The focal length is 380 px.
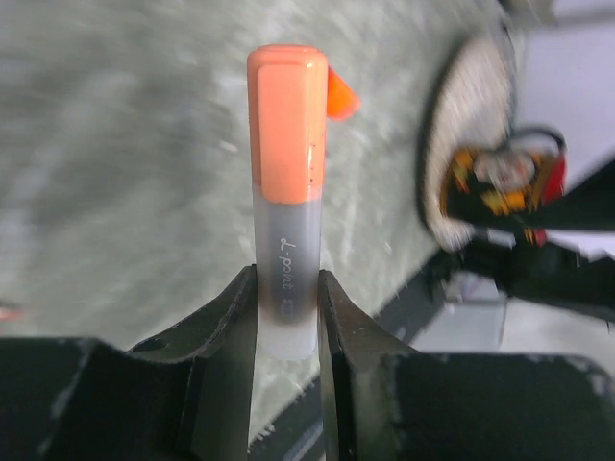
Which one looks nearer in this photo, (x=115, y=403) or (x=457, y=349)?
(x=115, y=403)

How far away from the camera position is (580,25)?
0.57 m

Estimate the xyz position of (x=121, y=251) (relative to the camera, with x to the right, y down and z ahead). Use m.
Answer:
(-0.102, 0.010, 0.207)

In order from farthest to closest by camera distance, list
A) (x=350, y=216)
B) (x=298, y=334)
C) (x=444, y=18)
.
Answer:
1. (x=444, y=18)
2. (x=350, y=216)
3. (x=298, y=334)

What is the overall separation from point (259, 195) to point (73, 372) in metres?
0.09

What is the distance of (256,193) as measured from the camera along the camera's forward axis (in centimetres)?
12.0

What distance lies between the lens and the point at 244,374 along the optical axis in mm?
105

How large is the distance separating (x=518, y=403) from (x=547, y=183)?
1.432 feet

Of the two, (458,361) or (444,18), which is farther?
(444,18)

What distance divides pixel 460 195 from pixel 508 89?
0.22m

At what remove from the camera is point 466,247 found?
0.56 meters

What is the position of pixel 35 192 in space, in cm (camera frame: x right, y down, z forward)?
(-12.5, -1.9, 17.1)

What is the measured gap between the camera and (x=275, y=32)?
243 millimetres

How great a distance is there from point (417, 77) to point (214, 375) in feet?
1.25

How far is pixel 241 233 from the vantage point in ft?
0.87

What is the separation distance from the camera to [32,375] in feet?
0.11

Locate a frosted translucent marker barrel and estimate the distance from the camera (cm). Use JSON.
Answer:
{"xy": [284, 231], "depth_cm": 12.4}

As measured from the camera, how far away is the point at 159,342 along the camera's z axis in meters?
0.08
